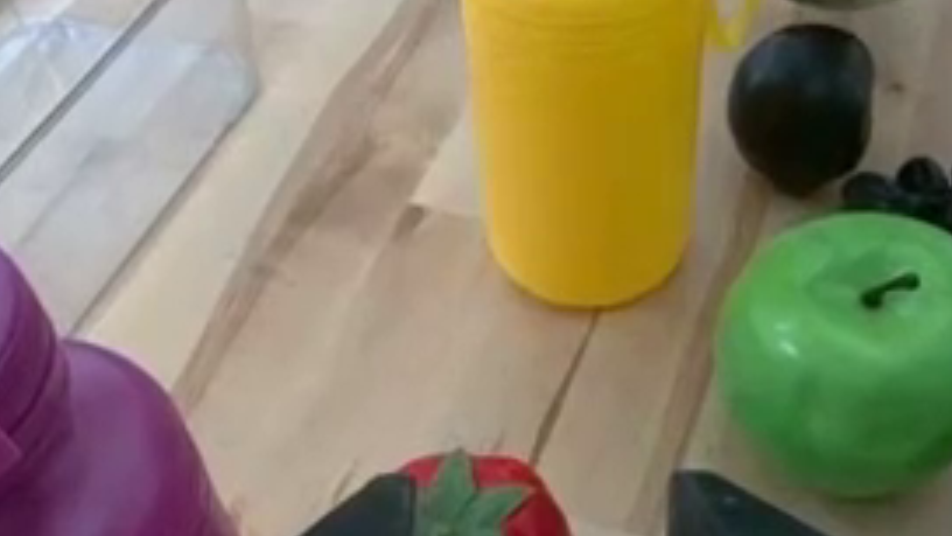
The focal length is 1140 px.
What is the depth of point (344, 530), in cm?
9.1
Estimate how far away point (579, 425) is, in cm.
37.1
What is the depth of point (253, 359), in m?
0.404
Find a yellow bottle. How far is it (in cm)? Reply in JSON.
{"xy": [593, 8], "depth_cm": 30.5}
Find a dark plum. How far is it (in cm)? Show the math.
Pixel: (799, 103)
Opposite edges: (785, 190), (814, 24)
Size in pixels = √((814 - 785)² + (190 - 24)²) = 169 px
Real size ≈ 6.0 cm
Distance = focal length × real size / size in pixels = 1140 × 6.0 / 169 = 40.5 cm
